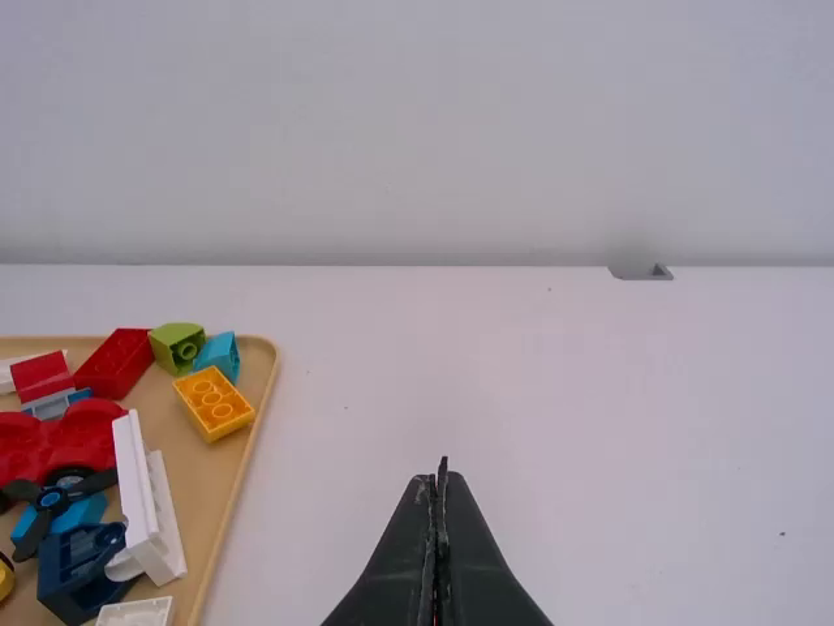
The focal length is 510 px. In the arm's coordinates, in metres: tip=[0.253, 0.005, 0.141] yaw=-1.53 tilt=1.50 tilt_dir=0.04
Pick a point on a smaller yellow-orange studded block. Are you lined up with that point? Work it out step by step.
Smaller yellow-orange studded block: pixel (215, 401)
Going straight down, the gripper lands: below the image
Gap right in the image ≈ -0.147 m
Gap up in the image ≈ 0.209 m
Image right, in the arm's axes = (cos(yaw), sin(yaw)) = (cos(-1.53), sin(-1.53)) = (0.041, -0.999)
Image up, in the arm's axes = (-sin(yaw), cos(yaw)) = (0.999, 0.041)
Move = gap right · image right + gap up · image up = -0.147 · (0.041, -0.999) + 0.209 · (0.999, 0.041) = (0.203, 0.155) m
Target = tip + move = (0.253, 0.005) + (0.203, 0.155) = (0.456, 0.160) m
Distance to move = √(0.203² + 0.155²) = 0.255 m
Lined up (within 0.02 m)? 0.255 ≥ 0.02, so no
